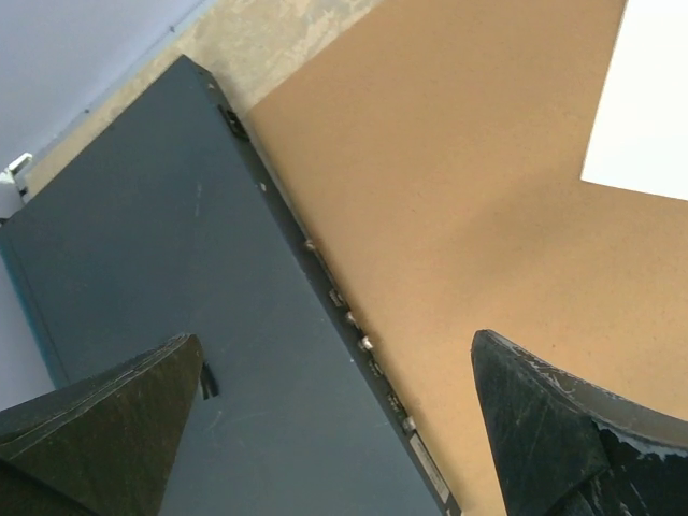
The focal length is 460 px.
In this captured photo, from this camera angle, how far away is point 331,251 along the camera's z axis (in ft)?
1.28

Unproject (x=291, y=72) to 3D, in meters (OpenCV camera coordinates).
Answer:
(-0.046, -0.165, 0.414)

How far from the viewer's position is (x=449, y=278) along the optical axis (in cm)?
35.3

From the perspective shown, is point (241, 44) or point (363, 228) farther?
point (241, 44)

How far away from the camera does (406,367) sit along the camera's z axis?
0.36 metres

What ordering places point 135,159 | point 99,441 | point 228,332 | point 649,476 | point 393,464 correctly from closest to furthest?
point 649,476
point 99,441
point 393,464
point 228,332
point 135,159

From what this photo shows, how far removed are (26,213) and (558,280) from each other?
496mm

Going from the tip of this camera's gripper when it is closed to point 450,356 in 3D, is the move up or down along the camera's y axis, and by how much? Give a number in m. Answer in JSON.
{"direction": "down", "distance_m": 0.049}

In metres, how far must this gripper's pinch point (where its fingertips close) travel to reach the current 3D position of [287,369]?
0.22

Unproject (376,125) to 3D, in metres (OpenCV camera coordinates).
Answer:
(0.027, -0.109, 0.379)

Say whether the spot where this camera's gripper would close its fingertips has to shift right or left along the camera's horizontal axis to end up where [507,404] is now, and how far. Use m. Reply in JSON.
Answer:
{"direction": "right", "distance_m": 0.043}

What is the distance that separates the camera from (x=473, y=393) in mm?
344

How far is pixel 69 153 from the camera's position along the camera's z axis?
52.8 centimetres

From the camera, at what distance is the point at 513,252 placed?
0.34 meters

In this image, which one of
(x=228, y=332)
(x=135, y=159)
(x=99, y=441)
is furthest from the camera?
(x=135, y=159)

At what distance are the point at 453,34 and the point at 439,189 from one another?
0.402ft

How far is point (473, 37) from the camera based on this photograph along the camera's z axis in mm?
353

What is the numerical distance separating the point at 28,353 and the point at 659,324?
0.56 m

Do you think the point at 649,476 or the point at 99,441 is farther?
the point at 99,441

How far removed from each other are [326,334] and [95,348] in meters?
0.23

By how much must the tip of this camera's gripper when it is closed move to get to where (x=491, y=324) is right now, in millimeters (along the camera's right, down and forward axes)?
(113, 23, 192)

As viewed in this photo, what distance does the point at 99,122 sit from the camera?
0.51 metres

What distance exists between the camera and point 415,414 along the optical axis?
359 millimetres

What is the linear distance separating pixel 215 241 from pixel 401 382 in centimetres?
19.0

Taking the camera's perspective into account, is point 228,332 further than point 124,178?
No

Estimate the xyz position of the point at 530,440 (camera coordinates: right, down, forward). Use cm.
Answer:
(4.1, 4.0, 9.9)
